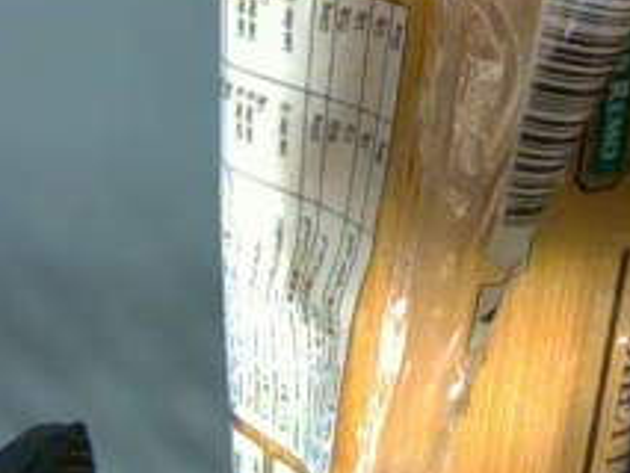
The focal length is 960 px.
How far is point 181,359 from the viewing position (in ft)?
0.868

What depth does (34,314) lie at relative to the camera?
26.9 cm

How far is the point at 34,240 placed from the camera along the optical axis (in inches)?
10.59

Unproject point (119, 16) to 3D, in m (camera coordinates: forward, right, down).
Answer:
(0.265, -0.050, -0.059)

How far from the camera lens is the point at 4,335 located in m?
0.270

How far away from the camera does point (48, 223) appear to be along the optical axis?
0.881ft

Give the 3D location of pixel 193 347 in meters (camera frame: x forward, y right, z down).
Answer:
(0.264, -0.030, 0.028)

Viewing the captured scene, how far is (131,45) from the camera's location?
26.5cm

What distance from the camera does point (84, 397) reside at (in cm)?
26.8

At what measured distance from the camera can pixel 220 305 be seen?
0.863 ft

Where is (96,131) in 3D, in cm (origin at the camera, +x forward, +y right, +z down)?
(26.7, -5.5, -2.8)

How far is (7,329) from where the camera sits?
0.885 ft
